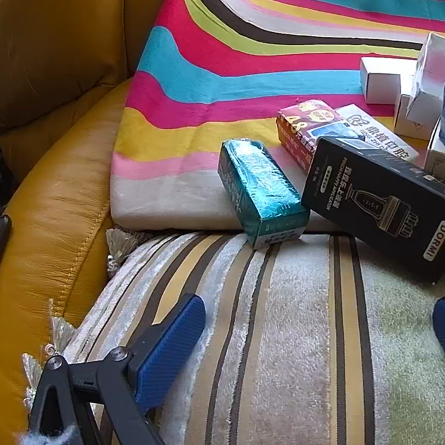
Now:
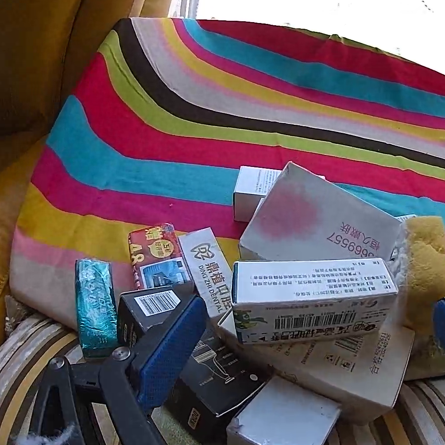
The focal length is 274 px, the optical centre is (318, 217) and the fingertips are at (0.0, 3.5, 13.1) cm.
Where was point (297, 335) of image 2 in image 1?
out of view
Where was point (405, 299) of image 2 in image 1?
out of view
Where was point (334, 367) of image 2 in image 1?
out of view
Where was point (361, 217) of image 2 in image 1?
out of view
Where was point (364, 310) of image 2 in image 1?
out of view
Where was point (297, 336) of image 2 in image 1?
out of view
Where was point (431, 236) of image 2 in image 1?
out of view
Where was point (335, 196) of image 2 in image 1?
out of view
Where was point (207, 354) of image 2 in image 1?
[429, 176]
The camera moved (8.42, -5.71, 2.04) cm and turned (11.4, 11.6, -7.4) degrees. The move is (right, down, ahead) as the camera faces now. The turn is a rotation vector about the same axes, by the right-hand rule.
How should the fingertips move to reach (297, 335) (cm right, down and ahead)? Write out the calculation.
Same point in image 1: out of view, so can't triangulate
Depth by eye ≈ 12.0 cm
Right of the camera ≈ -1.0 cm
Down from the camera ≈ 5.5 cm
From the fingertips = (right, down, depth) − fingertips = (-1.0, 5.5, 12.0) − (0.0, 3.5, 13.1) = (-1.0, 2.0, -1.1) cm
Is that point where the fingertips would close? maybe
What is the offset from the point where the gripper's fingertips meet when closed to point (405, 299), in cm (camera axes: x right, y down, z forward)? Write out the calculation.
Same point in image 1: out of view, so can't triangulate
Depth by eye ≈ 13.2 cm
Right of the camera ≈ 4.5 cm
Down from the camera ≈ 4.3 cm
From the fingertips = (right, down, depth) − fingertips = (4.5, 4.3, 13.2) − (0.0, 3.5, 13.1) = (4.5, 0.8, 0.1) cm
Is that point where the fingertips would close? maybe
